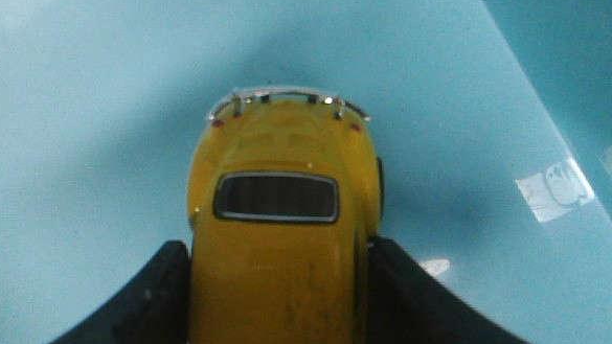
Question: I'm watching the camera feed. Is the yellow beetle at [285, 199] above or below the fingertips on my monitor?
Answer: Above.

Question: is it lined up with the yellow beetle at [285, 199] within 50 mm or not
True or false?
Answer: True.

